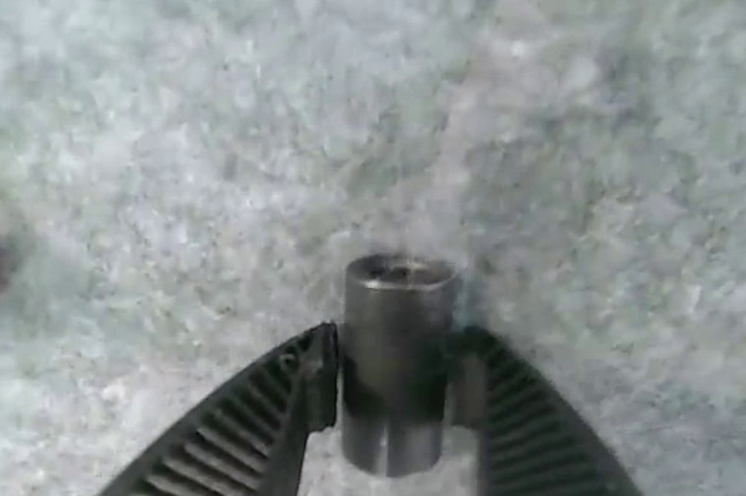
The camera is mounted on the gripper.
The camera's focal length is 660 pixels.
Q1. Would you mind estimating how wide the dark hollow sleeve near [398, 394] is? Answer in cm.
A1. Roughly 1.8 centimetres

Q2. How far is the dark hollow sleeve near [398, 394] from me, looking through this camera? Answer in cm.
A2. Roughly 11.1 centimetres

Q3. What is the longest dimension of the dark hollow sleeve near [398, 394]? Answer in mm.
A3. Roughly 38 millimetres

